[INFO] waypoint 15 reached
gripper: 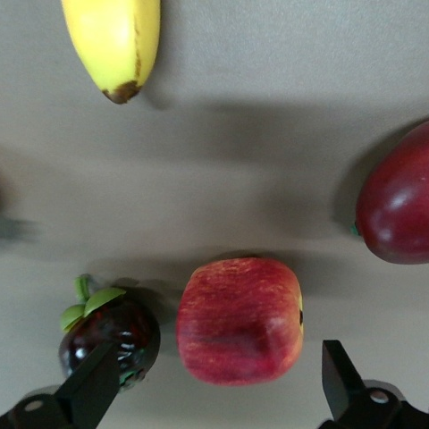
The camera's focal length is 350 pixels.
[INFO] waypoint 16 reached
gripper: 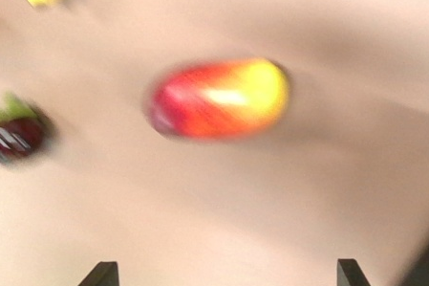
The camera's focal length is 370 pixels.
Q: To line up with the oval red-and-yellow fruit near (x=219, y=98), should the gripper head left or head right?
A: Left
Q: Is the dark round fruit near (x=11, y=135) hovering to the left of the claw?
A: Yes
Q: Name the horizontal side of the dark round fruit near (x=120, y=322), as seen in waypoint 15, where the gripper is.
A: Right
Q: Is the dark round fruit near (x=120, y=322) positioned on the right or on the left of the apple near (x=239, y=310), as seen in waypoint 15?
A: Left
